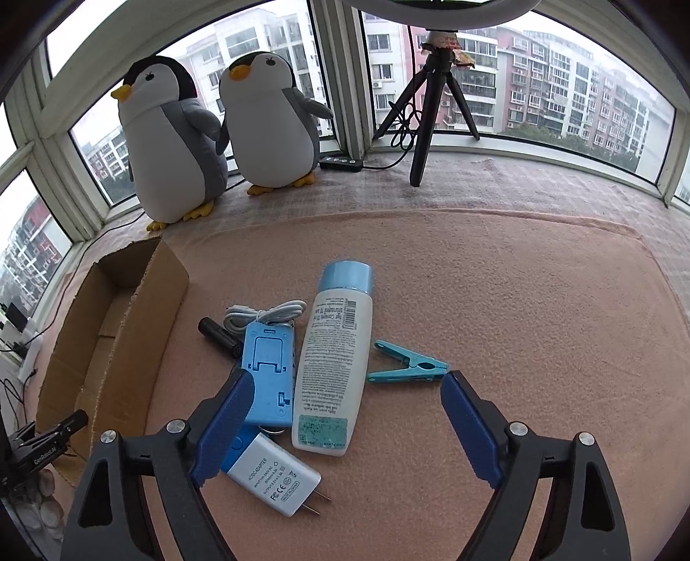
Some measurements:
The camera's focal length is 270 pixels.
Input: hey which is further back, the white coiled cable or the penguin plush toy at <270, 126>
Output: The penguin plush toy.
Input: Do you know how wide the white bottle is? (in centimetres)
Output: 4.6 cm.
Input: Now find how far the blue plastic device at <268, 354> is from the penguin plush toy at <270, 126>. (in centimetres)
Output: 28.4 cm.
